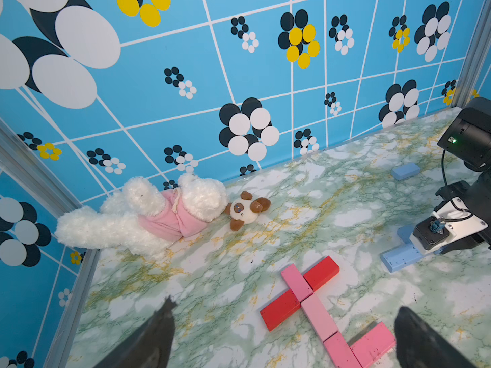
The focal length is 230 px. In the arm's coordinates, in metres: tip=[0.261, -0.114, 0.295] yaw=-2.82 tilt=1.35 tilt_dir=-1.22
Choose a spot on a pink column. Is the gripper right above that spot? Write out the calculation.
Pink column: pixel (318, 317)
Going straight down, the gripper lands: below the picture
Gap right in the picture ≈ 0.027 m
Gap up in the picture ≈ 0.111 m
Picture right, in the arm's axes = (cos(yaw), sin(yaw)) = (cos(-2.82), sin(-2.82)) = (-0.949, -0.316)
Picture up, in the arm's axes = (-sin(yaw), cos(yaw)) = (0.316, -0.949)
Move = gap right · picture right + gap up · picture up = 0.027 · (-0.949, -0.316) + 0.111 · (0.316, -0.949) = (0.009, -0.114) m
Target = tip + move = (0.261, -0.114) + (0.009, -0.114) = (0.270, -0.228) m
Distance to move = √(0.009² + (-0.114)²) = 0.114 m
Lined up (within 0.02 m)? 0.114 ≥ 0.02, so no
